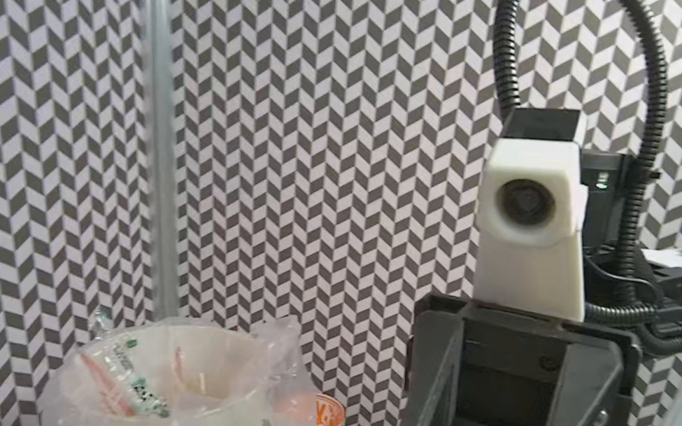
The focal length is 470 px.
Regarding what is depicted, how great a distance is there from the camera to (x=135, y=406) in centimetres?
47.0

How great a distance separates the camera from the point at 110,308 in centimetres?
75.7

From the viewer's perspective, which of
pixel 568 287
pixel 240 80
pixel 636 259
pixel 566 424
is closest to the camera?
pixel 566 424

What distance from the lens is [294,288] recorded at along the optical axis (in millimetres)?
806

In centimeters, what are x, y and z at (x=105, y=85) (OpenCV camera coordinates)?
(-32.1, -15.8, 71.1)

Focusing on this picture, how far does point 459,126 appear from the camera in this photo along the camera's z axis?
69.0 cm

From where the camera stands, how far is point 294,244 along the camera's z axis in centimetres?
79.4

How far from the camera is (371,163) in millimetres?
736

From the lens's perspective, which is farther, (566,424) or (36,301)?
(36,301)

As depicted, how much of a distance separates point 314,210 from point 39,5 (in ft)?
1.34

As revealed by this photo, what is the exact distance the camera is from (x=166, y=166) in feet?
2.67

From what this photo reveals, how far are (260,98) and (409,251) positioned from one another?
0.32 metres

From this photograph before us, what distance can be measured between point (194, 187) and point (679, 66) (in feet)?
2.38

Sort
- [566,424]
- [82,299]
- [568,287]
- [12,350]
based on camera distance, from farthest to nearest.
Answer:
[82,299] → [12,350] → [568,287] → [566,424]

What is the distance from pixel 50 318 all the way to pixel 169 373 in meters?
0.24

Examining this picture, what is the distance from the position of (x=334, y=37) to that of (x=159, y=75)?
279 mm

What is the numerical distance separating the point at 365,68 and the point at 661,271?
510 mm

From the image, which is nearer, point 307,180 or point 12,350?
point 12,350

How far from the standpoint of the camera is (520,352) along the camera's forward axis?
0.624 ft

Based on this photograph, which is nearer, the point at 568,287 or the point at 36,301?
the point at 568,287

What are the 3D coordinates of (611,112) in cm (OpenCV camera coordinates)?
(36.7, -12.5, 63.2)

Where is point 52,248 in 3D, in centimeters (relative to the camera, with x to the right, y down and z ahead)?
(-37.7, 5.0, 65.0)

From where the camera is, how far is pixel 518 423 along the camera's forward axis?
0.659ft
